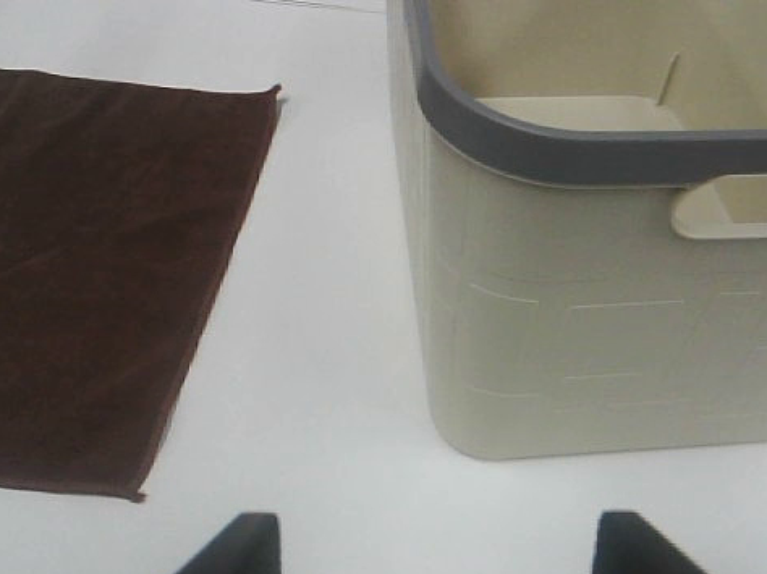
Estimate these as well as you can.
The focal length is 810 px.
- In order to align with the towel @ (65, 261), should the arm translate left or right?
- left
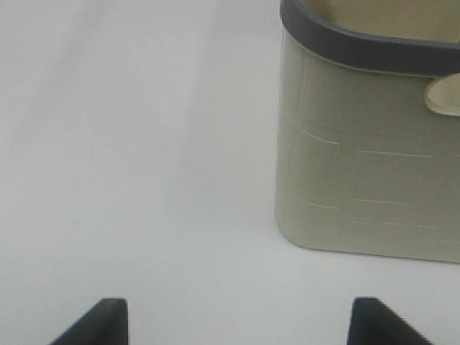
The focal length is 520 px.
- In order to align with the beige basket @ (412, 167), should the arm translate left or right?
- right
